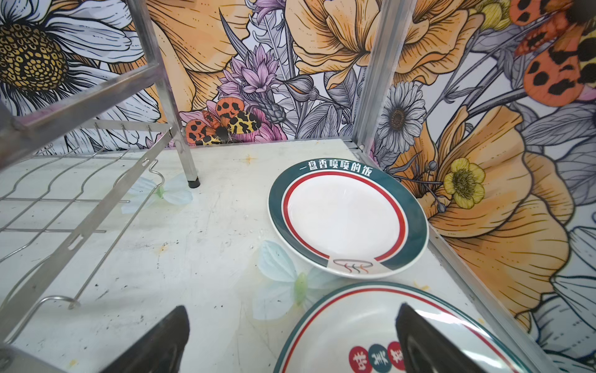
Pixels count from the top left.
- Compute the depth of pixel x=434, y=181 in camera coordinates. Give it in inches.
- Maybe 13.6 in.
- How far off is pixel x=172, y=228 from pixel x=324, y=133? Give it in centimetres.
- ~37.0 cm
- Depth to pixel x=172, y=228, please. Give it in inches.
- 10.2 in from the camera.
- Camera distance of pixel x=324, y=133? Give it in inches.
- It's 19.5 in away.
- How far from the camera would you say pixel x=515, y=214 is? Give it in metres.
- That's 0.242 m.
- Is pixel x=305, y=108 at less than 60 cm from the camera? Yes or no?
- Yes
